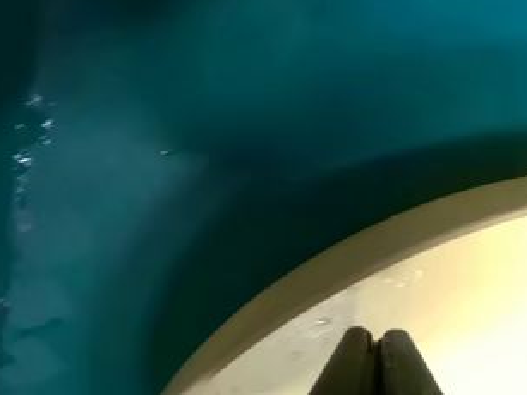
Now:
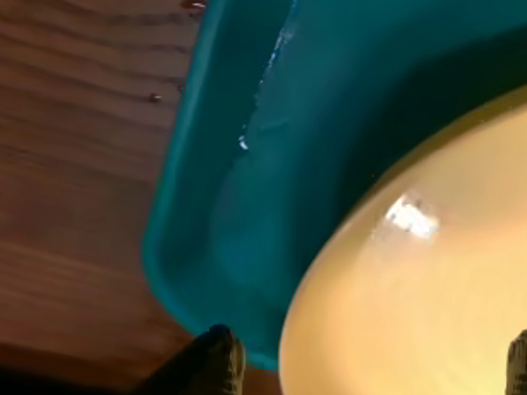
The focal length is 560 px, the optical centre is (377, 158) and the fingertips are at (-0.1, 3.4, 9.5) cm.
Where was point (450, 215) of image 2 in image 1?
[277, 393]
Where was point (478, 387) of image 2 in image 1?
out of view
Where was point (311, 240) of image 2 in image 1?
out of view
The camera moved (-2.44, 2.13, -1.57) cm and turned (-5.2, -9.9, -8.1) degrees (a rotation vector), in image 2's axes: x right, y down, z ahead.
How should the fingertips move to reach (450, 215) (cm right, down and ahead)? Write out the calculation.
Same point in image 1: (277, 393)
Lens distortion: small
With the camera's turn undone = (277, 393) rotated by (5.2, 9.9, 8.1) degrees = (349, 323)
Parallax in y = 323 - 215 = 108 px
Pixels from centre = 323 - 158 = 165 px
Depth = (focal length * move down - pixels from centre * move ahead) / parallax = (560 * 2.13 - 165 * (-1.57)) / 108 = (1192.8 - (-259.05)) / 108 = 1451.85 / 108 = 13.4 cm
Right of the camera = (x - centre x) * depth / focal length = (450 - 377) * 13.4 / 560 = 1.7 cm
Down from the camera = (y - centre y) * depth / focal length = (215 - 158) * 13.4 / 560 = 1.4 cm
Offset = (right, down, depth) - fingertips = (1.7, 1.4, 13.4) - (-0.1, 3.4, 9.5) = (1.8, -2.0, 3.9) cm
Between the fingers? no
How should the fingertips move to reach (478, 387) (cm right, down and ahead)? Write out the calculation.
Same point in image 1: out of view, so can't triangulate
Depth by eye ~ 17.9 cm
Right of the camera = (x - centre x) * depth / focal length = (478 - 377) * 17.9 / 560 = 3.2 cm
Down from the camera = (y - centre y) * depth / focal length = (387 - 158) * 17.9 / 560 = 7.3 cm
Offset = (right, down, depth) - fingertips = (3.2, 7.3, 17.9) - (-0.1, 3.4, 9.5) = (3.3, 3.9, 8.4) cm
Between the fingers? no
